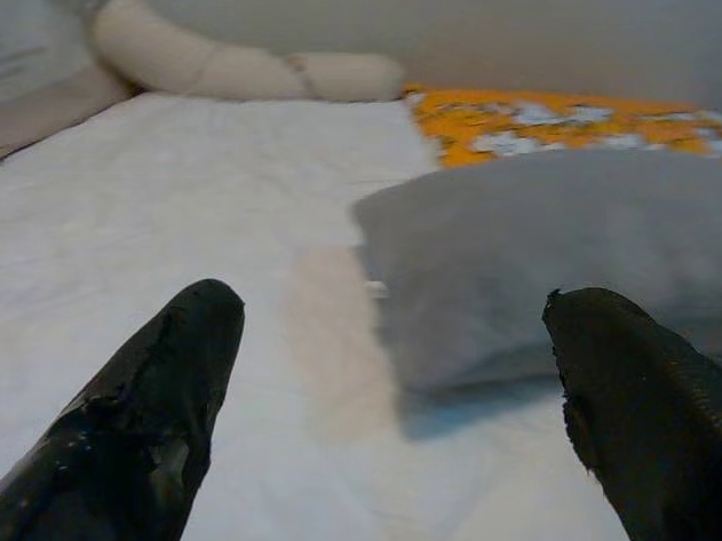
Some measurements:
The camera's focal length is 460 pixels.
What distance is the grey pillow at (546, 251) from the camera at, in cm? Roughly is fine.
31 centimetres.
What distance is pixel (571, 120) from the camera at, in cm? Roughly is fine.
101 centimetres.
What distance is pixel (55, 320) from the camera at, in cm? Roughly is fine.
40 centimetres.
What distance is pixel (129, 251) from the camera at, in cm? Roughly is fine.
51 centimetres.
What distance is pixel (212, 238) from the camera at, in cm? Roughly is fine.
54 centimetres.
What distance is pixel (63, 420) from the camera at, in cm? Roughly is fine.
6 centimetres.
